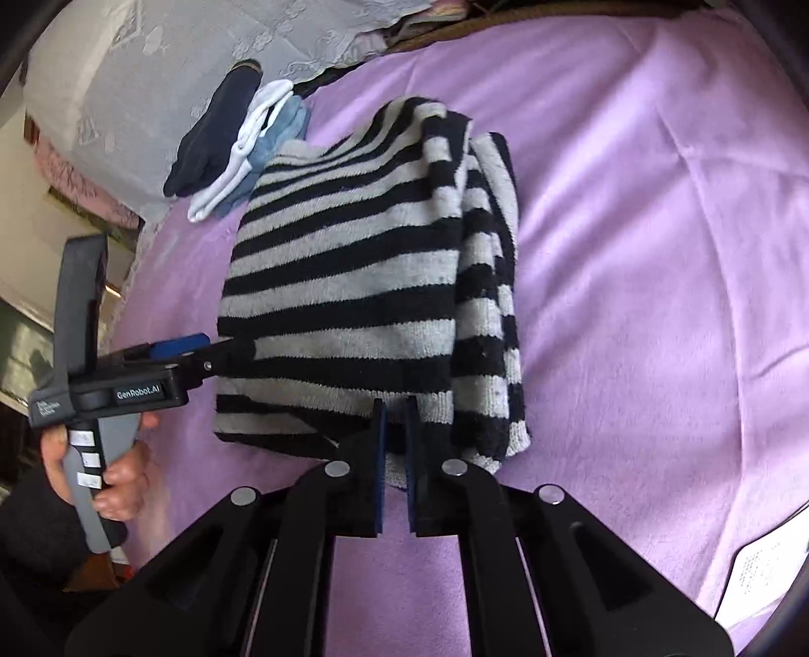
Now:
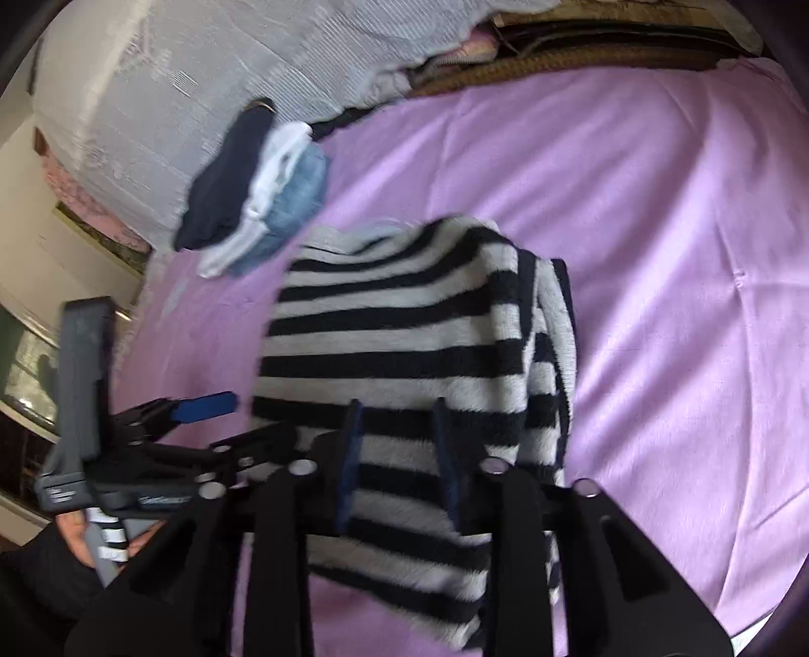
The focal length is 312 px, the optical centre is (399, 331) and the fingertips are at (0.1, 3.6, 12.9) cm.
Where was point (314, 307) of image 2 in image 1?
[282, 194]
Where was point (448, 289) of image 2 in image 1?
[392, 152]
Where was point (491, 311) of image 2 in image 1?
[423, 147]
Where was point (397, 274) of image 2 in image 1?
[354, 157]
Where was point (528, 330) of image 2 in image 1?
[458, 158]
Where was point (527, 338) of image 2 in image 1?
[457, 163]
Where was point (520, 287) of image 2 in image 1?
[448, 129]
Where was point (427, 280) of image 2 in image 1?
[377, 154]
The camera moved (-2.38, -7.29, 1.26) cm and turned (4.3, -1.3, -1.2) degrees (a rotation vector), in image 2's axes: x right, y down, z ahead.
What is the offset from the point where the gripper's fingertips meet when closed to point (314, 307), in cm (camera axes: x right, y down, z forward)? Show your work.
Same point in image 1: (282, 194)
Lens distortion: too large to triangulate
Depth by eye: about 20.2 cm
Right of the camera: about -5.7 cm
Down from the camera: about -1.6 cm
From the fingertips = (right, down, depth) - fingertips = (-5.7, -1.6, 20.2) - (0.1, 3.6, 12.9) = (-5.8, -5.2, 7.3) cm
Would the fingertips close on that exact spot? no
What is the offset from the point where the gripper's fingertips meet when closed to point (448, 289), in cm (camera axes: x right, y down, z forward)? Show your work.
Same point in image 1: (392, 152)
Lens distortion: too large to triangulate
Depth by eye: about 15.6 cm
Right of the camera = (x - centre x) * depth / focal length = (448 - 399) * 15.6 / 312 = 2.4 cm
Down from the camera = (y - centre y) * depth / focal length = (289 - 331) * 15.6 / 312 = -2.1 cm
From the fingertips = (right, down, depth) - fingertips = (2.4, -2.1, 15.6) - (0.1, 3.6, 12.9) = (2.3, -5.7, 2.7) cm
Would the fingertips close on that exact spot? no
